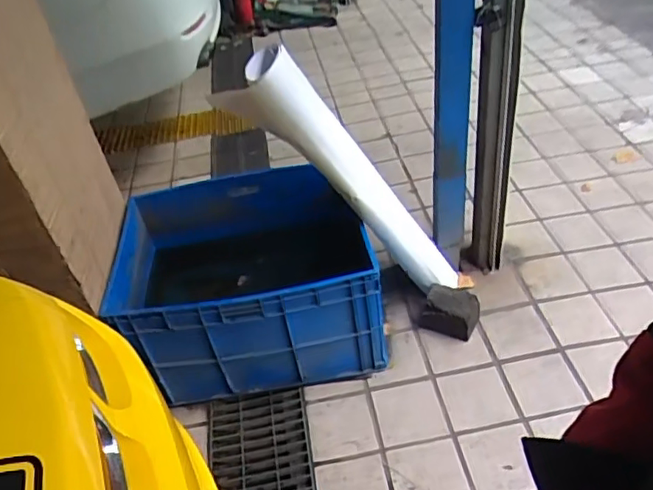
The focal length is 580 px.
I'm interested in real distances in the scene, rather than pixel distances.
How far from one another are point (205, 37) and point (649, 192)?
2.106 metres

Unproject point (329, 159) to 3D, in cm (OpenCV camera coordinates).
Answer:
(1.1, -27.4, 186.2)

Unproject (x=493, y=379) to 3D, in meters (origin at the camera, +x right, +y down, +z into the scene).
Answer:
(0.537, 0.432, 1.859)

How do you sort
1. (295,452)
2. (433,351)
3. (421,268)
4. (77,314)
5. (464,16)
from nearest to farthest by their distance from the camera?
1. (77,314)
2. (464,16)
3. (295,452)
4. (433,351)
5. (421,268)

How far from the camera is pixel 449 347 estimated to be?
1.969 meters

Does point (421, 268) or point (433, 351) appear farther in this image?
point (421, 268)

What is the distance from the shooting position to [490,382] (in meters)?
1.854

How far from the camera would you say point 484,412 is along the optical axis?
5.827ft

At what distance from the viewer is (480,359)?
1.919m

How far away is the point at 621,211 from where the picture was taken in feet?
7.620

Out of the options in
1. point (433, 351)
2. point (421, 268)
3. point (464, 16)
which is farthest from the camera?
point (421, 268)

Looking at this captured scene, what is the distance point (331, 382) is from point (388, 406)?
21.3cm

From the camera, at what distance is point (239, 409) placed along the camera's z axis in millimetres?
1910

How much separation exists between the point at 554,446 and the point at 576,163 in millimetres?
2414

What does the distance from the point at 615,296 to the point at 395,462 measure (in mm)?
1034

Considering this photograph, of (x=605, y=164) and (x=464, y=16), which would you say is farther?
(x=605, y=164)

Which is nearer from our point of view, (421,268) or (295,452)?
(295,452)

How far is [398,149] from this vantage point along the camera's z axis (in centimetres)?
287.4

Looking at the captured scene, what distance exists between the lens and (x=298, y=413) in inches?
72.79

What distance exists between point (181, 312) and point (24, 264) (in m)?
0.431

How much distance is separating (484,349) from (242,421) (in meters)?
0.837

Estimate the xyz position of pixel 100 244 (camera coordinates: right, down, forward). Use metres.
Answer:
(-0.734, -0.001, 1.880)

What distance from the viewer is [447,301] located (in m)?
1.959
